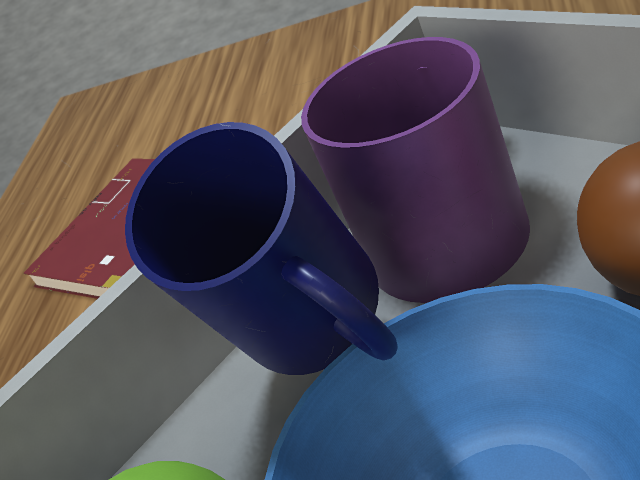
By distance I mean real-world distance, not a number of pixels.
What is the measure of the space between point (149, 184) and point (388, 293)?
0.153 m

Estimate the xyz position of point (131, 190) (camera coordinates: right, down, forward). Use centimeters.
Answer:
(-12.8, -3.4, 62.4)

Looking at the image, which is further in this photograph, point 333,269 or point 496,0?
point 496,0

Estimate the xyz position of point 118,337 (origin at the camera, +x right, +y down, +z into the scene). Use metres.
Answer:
(-0.093, 0.045, 0.421)

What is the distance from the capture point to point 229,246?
16.00 inches

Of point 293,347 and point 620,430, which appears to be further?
point 293,347

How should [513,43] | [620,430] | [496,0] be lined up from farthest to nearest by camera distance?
1. [496,0]
2. [513,43]
3. [620,430]

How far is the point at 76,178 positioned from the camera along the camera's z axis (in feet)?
2.295

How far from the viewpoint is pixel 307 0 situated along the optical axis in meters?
2.776

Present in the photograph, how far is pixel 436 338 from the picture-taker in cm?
37.6

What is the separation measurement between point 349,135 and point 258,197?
3.49 inches

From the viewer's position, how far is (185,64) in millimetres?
786

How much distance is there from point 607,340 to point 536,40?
0.189 metres

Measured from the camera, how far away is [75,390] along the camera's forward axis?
41.1 cm

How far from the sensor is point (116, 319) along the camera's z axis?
418 mm

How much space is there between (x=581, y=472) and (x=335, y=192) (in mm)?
167

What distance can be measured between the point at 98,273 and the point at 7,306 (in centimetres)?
8.1

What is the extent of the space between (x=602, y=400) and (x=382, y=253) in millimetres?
129

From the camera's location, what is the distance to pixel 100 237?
592 millimetres

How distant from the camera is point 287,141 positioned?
468mm

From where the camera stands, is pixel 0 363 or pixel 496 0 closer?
pixel 0 363

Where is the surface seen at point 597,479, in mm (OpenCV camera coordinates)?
(101, 87, 335)

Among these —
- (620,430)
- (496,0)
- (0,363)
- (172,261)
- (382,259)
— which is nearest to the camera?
(620,430)
